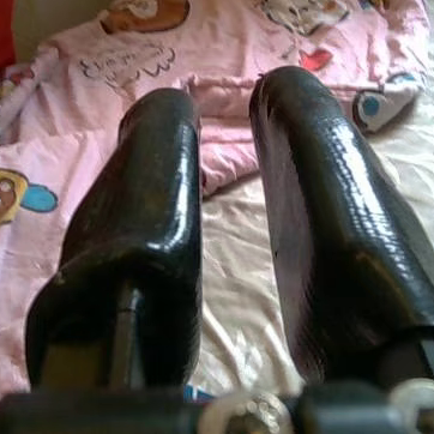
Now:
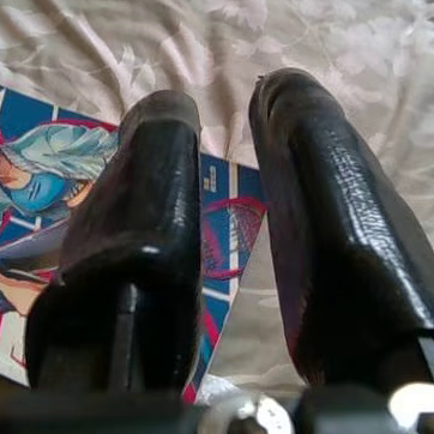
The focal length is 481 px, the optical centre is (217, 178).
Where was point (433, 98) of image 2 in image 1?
out of view
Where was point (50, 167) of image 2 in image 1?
out of view
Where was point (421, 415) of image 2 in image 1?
on the gripper
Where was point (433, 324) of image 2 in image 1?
on the gripper
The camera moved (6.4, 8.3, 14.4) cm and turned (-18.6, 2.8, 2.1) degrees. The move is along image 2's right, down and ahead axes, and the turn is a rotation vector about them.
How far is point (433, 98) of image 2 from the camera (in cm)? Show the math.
Match in image 1: out of view, so can't triangulate
Depth by eye ≈ 32.6 cm
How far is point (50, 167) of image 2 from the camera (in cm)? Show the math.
Match in image 1: out of view, so can't triangulate
Depth by eye ≈ 27.2 cm
